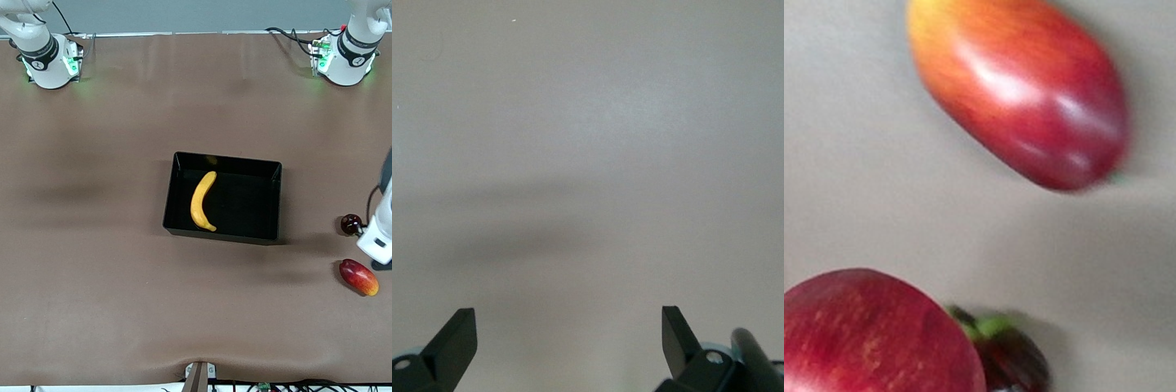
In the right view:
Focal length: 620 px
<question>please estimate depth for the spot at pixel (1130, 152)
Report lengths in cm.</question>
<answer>30.6 centimeters.</answer>
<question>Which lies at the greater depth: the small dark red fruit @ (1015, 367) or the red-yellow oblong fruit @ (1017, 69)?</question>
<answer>The small dark red fruit.</answer>
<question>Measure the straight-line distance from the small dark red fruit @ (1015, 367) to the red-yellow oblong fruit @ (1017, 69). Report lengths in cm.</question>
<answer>13.8 centimeters.</answer>
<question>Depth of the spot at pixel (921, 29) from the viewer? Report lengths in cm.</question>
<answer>26.6 centimeters.</answer>
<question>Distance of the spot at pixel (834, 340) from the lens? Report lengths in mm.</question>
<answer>125 millimeters.</answer>
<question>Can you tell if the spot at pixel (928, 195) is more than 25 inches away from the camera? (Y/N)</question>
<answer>N.</answer>
